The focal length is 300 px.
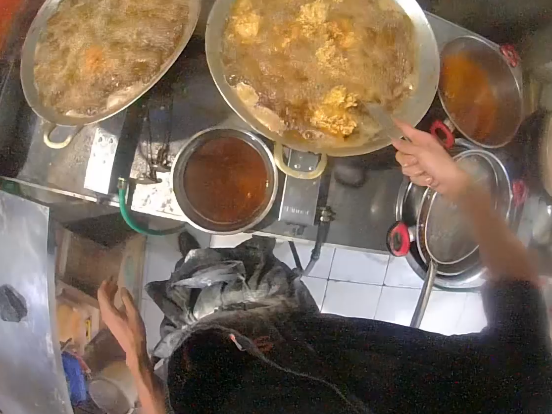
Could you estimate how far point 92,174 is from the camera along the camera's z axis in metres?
0.70

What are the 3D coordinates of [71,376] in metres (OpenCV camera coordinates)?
(-1.038, 0.865, 1.088)

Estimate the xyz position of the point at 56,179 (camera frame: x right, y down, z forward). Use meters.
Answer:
(-0.724, -0.078, 0.800)

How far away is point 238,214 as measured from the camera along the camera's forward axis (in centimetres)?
74.3

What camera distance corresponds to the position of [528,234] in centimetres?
76.4

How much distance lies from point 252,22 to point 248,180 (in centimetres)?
36.6

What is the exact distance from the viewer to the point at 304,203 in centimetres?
73.6

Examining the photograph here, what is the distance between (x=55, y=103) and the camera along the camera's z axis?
1.725 feet

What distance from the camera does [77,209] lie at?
100.3cm

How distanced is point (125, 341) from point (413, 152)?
1.966 feet

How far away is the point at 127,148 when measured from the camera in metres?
0.75

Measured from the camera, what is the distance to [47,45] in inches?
19.86

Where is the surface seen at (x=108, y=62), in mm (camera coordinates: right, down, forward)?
(-364, -301, 523)

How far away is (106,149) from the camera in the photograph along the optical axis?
2.317 ft

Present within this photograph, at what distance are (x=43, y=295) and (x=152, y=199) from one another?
415mm
